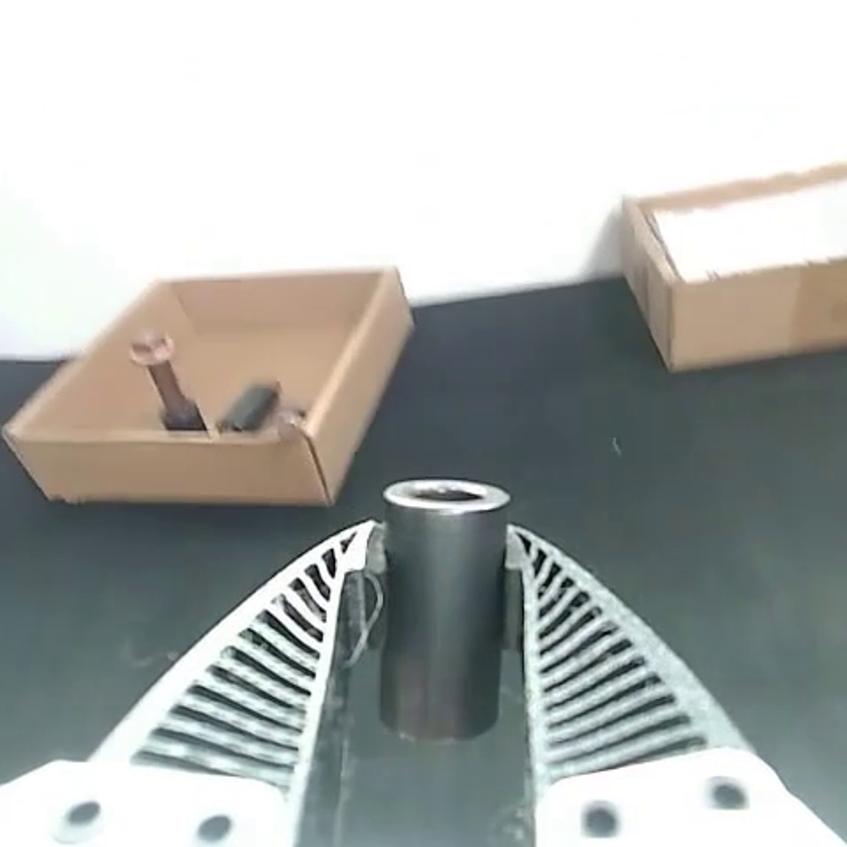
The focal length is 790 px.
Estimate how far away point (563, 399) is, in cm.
39.7
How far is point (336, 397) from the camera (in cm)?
35.4
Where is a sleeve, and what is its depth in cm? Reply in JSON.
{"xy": [443, 602], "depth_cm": 12.2}
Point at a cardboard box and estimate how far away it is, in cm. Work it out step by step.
Location: (168, 470)
Edge pixels: (43, 387), (385, 387)
Size in pixels = 385 - 43 = 342 px
Actual size: about 16.8 cm
Depth = focal length * actual size / size in pixels = 790 * 16.8 / 342 = 38.8 cm
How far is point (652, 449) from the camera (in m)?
0.36
